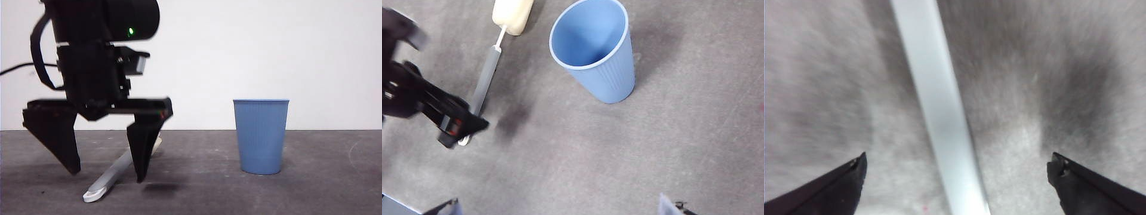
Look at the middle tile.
In the wrist cam, what up/down offset separates the end effector's pointing axis from the cup near <593, 51>? up 5.7 cm
how far in front of the tool tip is the cup near <593, 51>, along the approach 26.5 cm
need to line the fingers up with the cup near <593, 51>, which way, left or right? right
